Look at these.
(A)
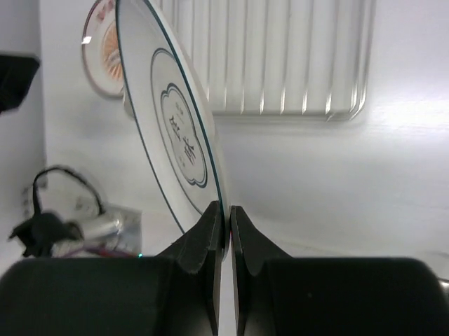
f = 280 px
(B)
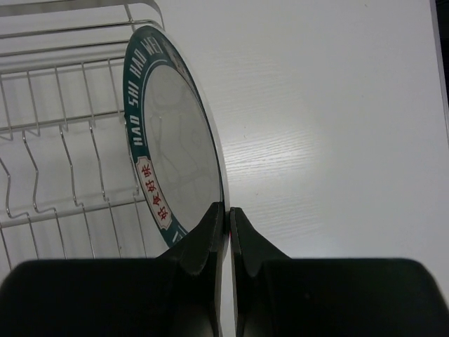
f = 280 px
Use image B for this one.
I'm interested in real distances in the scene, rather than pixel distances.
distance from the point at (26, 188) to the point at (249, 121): 29 cm
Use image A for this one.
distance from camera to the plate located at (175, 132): 18 cm
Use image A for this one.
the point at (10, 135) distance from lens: 70 cm
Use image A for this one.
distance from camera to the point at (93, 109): 58 cm
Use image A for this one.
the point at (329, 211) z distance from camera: 38 cm
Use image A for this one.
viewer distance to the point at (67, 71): 61 cm
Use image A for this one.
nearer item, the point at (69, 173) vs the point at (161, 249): The point at (161, 249)
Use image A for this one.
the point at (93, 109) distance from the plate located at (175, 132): 48 cm
